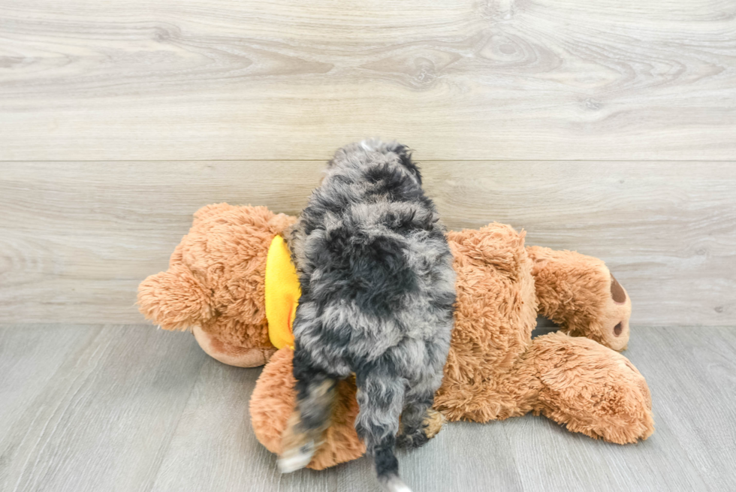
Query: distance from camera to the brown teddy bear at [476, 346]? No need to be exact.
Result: 29 in
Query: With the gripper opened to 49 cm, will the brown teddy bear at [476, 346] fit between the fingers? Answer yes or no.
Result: Yes
